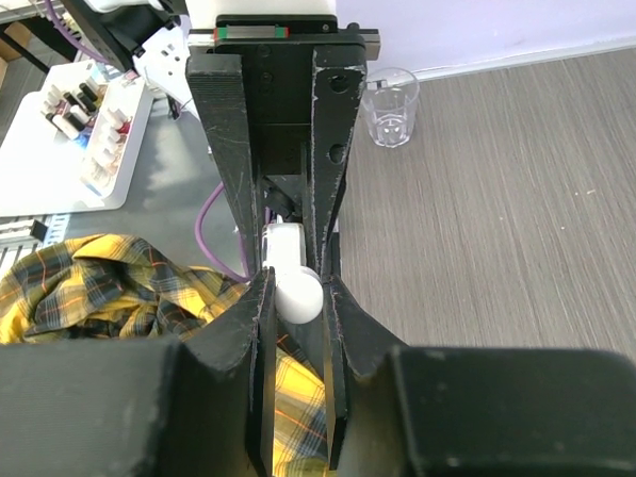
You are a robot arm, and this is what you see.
- range delta the point at [460, 46] minus the point at [216, 154]: 0.519 m
- measured depth of the point at [614, 83]: 0.608 m
- the point at [216, 154] ↔ the point at [614, 83] distance: 0.668 m
- the point at [554, 212]-to-point at [140, 80] depth gap: 0.226 m
- depth of the point at [491, 33]: 0.682 m
- camera range to the point at [71, 0]: 0.392 m
- Euclidean the point at [491, 33]–the point at [140, 80]: 0.628 m
